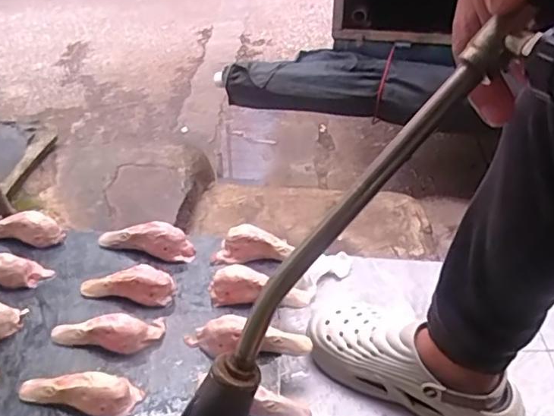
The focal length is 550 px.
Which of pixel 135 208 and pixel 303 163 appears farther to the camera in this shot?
pixel 303 163

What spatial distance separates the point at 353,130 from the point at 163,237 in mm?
1359

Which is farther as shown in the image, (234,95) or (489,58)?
(234,95)

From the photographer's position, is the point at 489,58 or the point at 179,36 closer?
the point at 489,58

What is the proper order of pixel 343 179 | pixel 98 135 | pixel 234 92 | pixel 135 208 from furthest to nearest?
pixel 98 135 > pixel 343 179 > pixel 234 92 > pixel 135 208

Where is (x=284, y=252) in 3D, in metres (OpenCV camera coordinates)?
(0.010, 0.064, 0.792)

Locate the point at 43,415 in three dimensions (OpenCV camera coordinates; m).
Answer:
(-0.272, 0.241, 0.626)

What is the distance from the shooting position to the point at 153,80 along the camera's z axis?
7.609 feet

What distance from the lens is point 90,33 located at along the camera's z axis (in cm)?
267.5

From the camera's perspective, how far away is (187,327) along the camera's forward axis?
0.73 metres

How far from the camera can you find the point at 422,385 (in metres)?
0.66

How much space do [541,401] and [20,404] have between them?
65.0 cm

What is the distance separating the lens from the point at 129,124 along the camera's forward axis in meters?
2.03

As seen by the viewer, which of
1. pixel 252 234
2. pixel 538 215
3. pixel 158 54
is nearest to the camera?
pixel 538 215

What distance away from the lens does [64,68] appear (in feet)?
7.89

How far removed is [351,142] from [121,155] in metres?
0.99

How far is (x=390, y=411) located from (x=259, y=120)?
1504 millimetres

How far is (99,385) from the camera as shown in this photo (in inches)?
24.23

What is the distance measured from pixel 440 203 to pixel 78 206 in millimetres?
935

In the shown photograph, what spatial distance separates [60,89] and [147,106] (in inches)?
17.23

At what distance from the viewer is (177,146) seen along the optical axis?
48.12 inches

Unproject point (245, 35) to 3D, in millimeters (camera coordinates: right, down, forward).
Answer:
(-151, -820, 2606)

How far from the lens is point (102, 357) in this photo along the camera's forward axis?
69.1 cm
